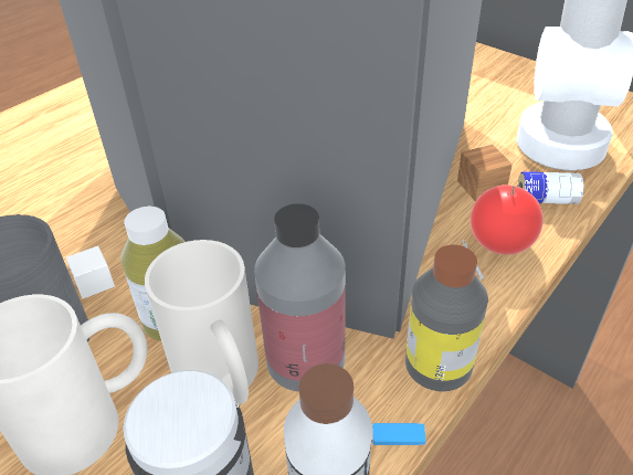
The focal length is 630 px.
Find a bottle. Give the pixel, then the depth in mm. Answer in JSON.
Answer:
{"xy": [328, 439], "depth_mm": 351}

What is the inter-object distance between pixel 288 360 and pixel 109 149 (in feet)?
0.966

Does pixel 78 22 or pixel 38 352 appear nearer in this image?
pixel 38 352

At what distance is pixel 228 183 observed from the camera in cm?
48.5

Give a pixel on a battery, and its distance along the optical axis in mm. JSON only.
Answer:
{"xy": [552, 187], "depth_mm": 644}

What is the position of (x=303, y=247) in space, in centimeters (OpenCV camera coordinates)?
(-0.9, 0.7, 42.7)

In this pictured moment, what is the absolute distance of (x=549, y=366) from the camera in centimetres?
123.7

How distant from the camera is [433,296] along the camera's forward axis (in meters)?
0.448

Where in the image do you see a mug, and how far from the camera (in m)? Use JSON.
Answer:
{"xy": [55, 397], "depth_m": 0.412}

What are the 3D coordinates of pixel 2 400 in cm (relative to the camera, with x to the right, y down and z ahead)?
(-18.9, 9.8, 39.8)

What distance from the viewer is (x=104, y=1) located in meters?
0.414

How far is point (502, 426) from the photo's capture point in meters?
1.174

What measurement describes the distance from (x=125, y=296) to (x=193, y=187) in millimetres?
150

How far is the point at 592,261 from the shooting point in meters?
1.030

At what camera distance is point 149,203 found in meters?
0.544

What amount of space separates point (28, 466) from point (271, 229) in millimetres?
238

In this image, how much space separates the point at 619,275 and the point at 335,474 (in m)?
0.813

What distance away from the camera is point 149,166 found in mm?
503
